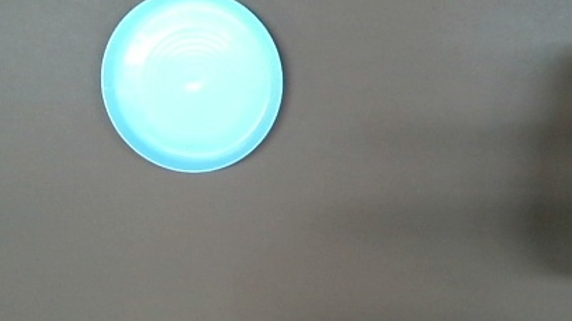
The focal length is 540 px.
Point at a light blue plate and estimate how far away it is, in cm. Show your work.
Position in the image: (193, 78)
Edges: (100, 80), (283, 80)
Apparent size = 283 - 100 = 183 px
Actual size ≈ 18.8 cm
Distance from the camera = focal length * actual size / apparent size = 540 * 18.8 / 183 = 55.5 cm
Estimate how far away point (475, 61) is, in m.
0.558
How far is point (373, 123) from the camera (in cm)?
57.0
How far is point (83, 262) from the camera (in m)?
0.598
